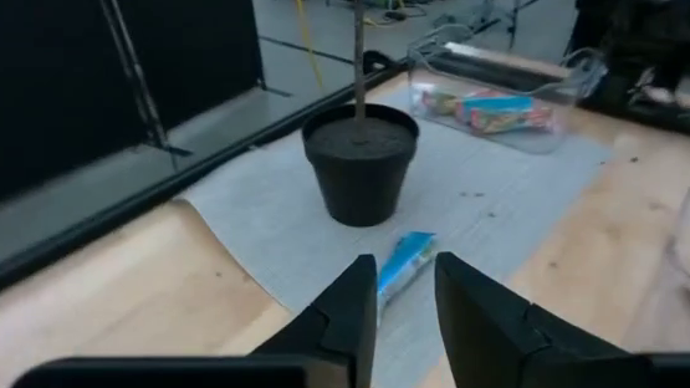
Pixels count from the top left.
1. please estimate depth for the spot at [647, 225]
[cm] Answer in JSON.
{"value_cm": 42.5}
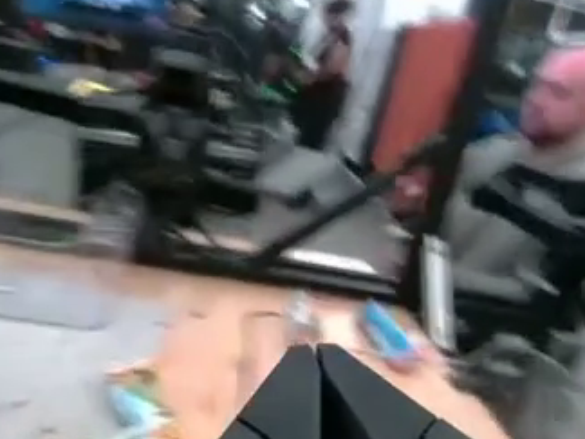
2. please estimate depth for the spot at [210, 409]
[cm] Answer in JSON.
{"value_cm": 47.0}
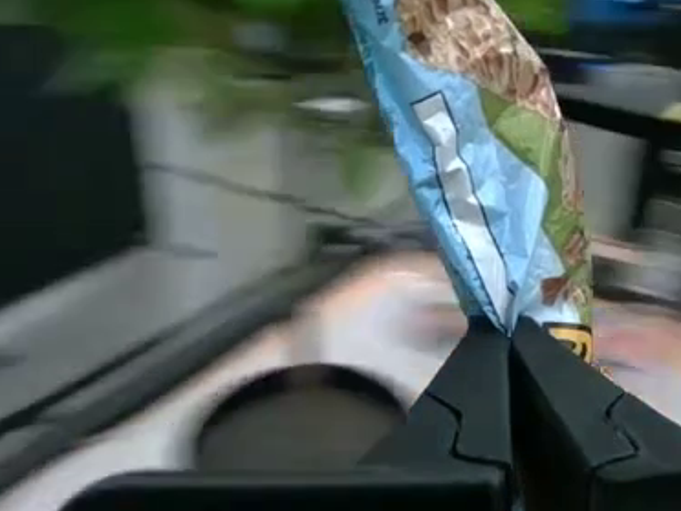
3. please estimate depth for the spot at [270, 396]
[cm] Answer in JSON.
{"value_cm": 35.8}
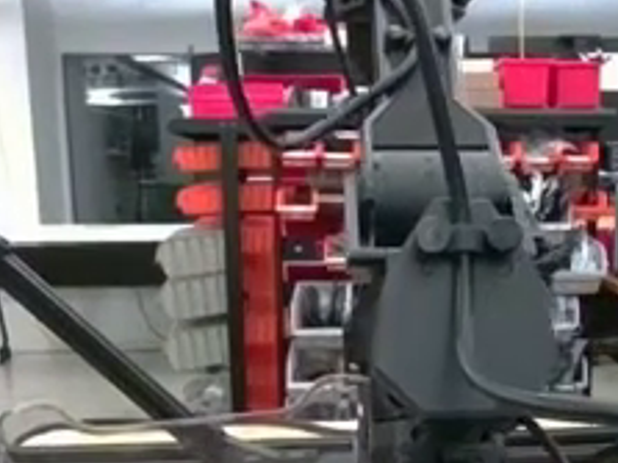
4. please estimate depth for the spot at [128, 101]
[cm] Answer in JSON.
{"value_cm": 496.3}
